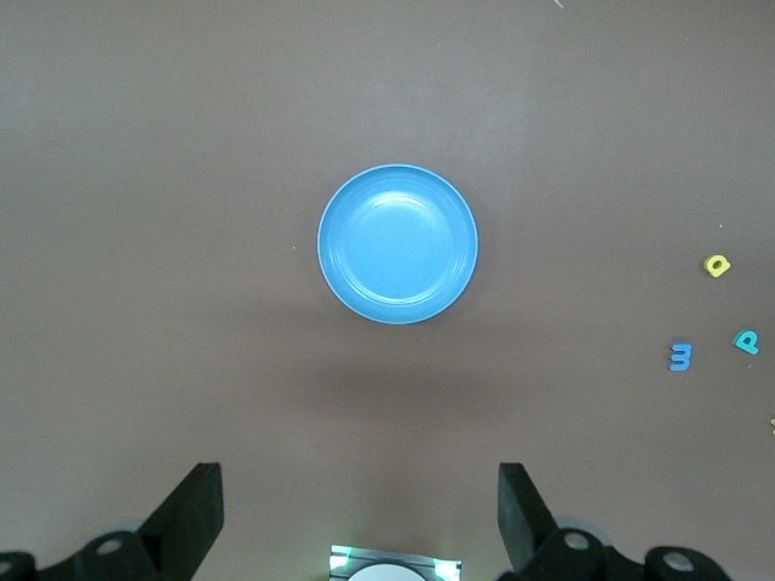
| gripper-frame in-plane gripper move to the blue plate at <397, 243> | right by 0.018 meters, then up by 0.090 meters |
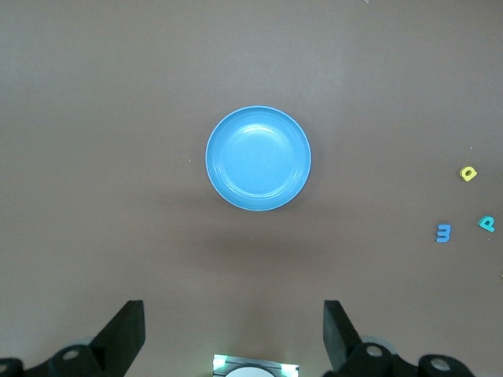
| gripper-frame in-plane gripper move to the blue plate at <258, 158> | right by 0.019 meters, then up by 0.089 meters |
